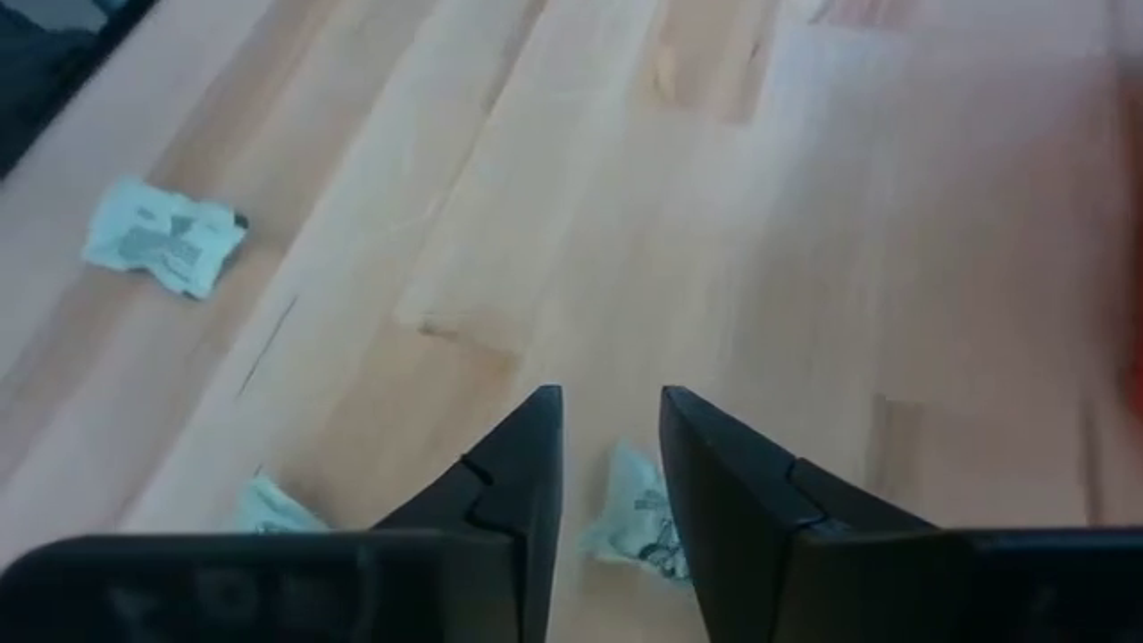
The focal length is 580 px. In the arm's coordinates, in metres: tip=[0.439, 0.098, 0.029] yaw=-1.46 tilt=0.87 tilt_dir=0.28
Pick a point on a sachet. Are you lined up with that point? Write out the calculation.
Sachet: pixel (629, 515)
Where the gripper would land if lowered vertically: (639, 462)
Error right in the picture ≈ -0.002 m
Error up in the picture ≈ -0.013 m
Picture right, in the arm's axes = (cos(yaw), sin(yaw)) = (cos(-1.46), sin(-1.46)) = (0.111, -0.994)
Picture up, in the arm's axes = (-sin(yaw), cos(yaw)) = (0.994, 0.111)
Move = error right × picture right + error up × picture up = -0.002 × (0.111, -0.994) + (-0.013) × (0.994, 0.111) = (-0.013, 0.001) m
Target = tip + move = (0.439, 0.098) + (-0.013, 0.001) = (0.426, 0.099) m
Length of the move = √((-0.013)² + 0.001²) = 0.013 m
Lined up (within 0.02 m)? 0.013 < 0.02, so yes
